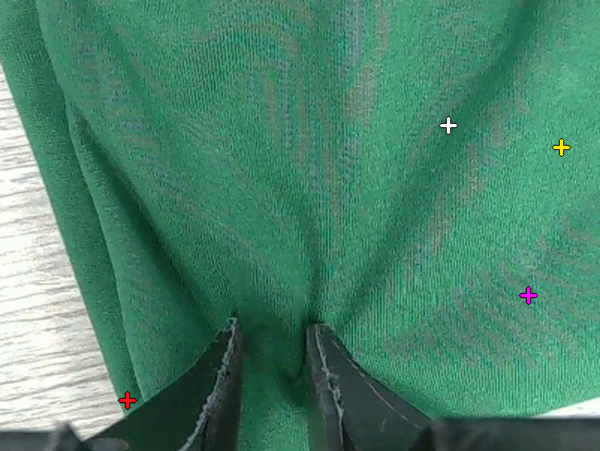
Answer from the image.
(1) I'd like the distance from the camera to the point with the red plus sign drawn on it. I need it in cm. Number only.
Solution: 14.6
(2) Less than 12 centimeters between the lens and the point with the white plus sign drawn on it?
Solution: no
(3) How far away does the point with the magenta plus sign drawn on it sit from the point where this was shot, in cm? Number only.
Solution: 14.8
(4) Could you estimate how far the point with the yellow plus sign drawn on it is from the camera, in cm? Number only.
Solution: 14.4
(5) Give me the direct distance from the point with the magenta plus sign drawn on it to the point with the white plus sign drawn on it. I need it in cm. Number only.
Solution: 4.7
